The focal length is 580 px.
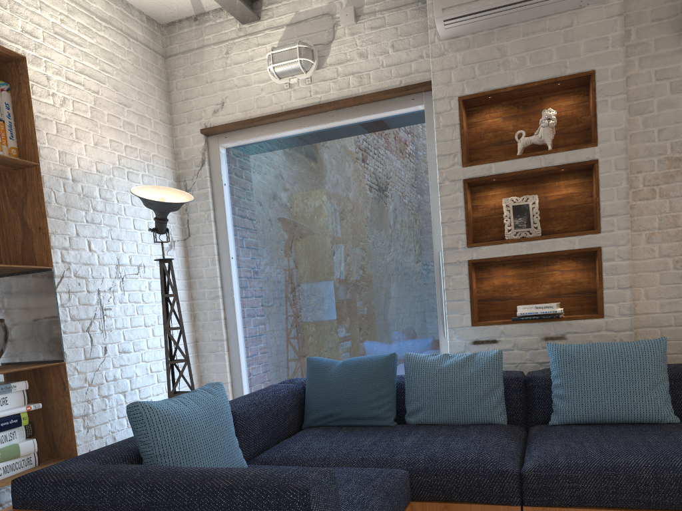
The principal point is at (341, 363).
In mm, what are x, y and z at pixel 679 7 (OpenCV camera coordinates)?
(1700, -1788, 2914)

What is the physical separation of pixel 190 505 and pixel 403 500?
0.95 m

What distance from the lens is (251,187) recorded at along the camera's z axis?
12.9 ft

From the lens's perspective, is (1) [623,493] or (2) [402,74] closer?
(1) [623,493]

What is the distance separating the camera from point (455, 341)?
332cm

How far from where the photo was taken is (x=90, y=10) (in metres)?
3.28

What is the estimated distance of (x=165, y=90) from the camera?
391 cm

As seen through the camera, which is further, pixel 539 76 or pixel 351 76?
pixel 351 76

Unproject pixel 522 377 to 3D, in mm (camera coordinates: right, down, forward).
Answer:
(934, 72, 2988)

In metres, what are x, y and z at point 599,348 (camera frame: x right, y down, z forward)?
(1.22, -0.07, 2.74)

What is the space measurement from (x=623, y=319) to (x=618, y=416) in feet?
2.09

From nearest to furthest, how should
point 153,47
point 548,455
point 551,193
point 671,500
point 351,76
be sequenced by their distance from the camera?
point 671,500 → point 548,455 → point 551,193 → point 351,76 → point 153,47

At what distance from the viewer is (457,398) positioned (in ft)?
9.60

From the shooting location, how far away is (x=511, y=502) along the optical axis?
2.26 meters

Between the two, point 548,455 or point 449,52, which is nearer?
point 548,455

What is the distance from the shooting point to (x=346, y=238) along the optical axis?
3.75 meters

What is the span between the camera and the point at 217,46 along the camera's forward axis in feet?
12.4

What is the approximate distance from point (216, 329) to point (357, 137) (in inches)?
62.2

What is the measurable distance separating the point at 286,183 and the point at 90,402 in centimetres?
186

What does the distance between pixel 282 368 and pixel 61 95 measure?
80.3 inches

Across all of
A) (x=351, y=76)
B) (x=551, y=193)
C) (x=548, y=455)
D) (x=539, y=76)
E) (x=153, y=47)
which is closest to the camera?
(x=548, y=455)

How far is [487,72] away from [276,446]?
225cm

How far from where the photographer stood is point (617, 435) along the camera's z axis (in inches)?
97.0
